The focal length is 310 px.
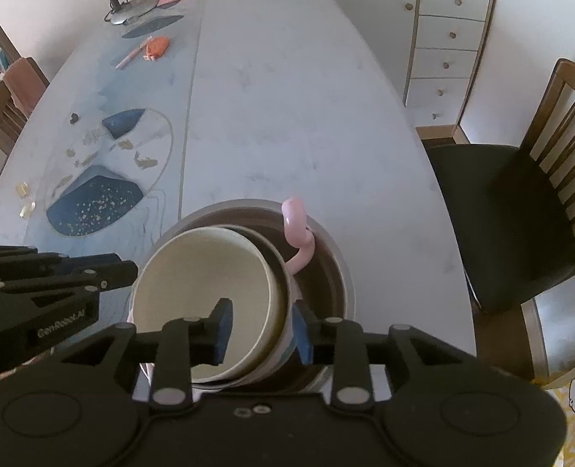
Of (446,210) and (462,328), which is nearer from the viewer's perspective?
(462,328)

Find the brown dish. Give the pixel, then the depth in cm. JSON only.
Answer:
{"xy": [323, 266], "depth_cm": 25.9}

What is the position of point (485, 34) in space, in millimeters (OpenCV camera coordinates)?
(749, -725, 798)

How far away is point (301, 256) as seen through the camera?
0.257 m

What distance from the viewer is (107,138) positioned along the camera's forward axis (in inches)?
17.65

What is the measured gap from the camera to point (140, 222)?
35.9cm

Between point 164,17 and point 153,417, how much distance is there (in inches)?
37.77

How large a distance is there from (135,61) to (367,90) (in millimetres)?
511

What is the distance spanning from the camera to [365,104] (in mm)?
406

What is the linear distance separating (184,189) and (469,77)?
1.223 metres

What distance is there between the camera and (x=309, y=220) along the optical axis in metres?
0.269

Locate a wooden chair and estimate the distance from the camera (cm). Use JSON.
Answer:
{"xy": [521, 221], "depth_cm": 62.6}

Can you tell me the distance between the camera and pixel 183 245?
8.20 inches

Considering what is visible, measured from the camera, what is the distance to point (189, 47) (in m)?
0.549

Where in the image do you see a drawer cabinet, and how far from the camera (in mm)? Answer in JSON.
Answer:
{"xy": [444, 40], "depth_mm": 847}

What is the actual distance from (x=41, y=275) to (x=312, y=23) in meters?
0.637

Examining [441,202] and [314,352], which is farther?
[441,202]

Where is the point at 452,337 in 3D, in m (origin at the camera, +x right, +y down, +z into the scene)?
(0.161, 0.099, 0.260)

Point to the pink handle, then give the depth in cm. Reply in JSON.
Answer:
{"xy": [296, 224], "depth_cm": 22.5}

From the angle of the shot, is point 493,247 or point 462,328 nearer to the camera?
point 462,328

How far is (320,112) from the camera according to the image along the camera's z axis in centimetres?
40.5
